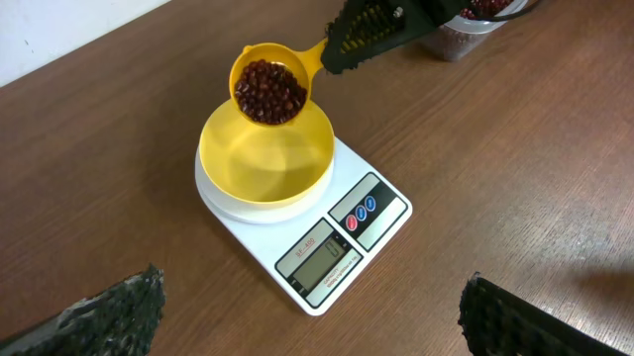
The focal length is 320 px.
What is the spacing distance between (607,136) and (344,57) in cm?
38.5

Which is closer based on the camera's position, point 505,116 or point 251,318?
point 251,318

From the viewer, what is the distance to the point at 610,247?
338mm

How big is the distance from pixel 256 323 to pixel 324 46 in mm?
248

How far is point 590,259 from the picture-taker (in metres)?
0.332

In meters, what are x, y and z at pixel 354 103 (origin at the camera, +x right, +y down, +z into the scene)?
(0.047, -0.097, 0.414)

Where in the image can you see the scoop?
(309, 60)

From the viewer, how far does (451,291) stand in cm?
31.5

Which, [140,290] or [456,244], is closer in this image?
[140,290]

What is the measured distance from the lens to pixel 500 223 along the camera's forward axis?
34.7 centimetres

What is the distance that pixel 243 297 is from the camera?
0.306 metres

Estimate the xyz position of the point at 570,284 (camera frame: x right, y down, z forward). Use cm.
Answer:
(25.4, 10.7, 32.0)

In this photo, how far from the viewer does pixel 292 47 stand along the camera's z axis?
1.497 feet

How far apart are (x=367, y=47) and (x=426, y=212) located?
0.638ft

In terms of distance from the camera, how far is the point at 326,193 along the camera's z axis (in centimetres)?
33.1

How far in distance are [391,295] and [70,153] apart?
391 millimetres

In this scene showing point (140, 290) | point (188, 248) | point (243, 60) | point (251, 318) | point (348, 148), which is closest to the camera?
point (140, 290)

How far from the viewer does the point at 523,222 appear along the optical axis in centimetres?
34.8
